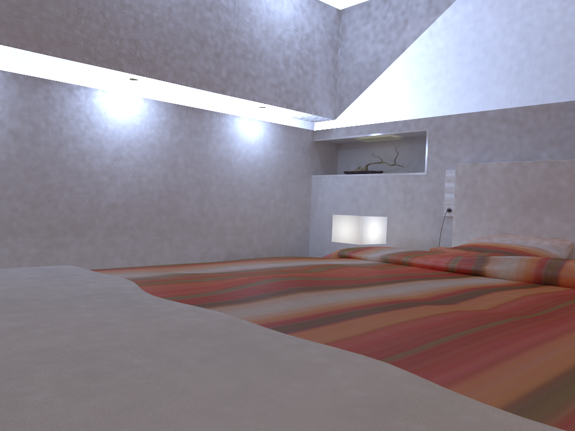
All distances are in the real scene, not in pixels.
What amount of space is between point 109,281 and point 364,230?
6.55 feet

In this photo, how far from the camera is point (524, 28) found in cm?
278

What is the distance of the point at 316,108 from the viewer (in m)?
3.65

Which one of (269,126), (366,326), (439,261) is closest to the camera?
(366,326)

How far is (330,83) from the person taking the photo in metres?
3.74

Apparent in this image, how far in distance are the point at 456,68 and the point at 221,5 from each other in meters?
1.50

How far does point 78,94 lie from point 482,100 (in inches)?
90.7

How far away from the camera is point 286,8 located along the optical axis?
340 centimetres

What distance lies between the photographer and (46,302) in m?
0.89

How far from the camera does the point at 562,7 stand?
2.64m

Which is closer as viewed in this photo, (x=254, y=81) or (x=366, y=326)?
(x=366, y=326)

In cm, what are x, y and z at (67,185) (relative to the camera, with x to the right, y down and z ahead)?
(-118, -16, 268)

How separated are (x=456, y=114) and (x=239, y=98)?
4.46 feet

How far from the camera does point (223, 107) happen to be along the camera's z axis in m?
3.35

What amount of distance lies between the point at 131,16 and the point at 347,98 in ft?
5.48

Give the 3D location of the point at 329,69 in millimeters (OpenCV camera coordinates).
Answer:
(317, -1091, 3729)

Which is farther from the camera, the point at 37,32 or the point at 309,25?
the point at 309,25

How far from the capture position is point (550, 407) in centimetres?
54

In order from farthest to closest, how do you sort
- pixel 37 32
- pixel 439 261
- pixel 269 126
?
pixel 269 126, pixel 37 32, pixel 439 261

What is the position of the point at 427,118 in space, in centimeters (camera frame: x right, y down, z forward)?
(90, -63, 322)

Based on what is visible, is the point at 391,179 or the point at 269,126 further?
the point at 269,126

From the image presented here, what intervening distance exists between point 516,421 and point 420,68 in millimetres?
3103

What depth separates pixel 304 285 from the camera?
48.7 inches
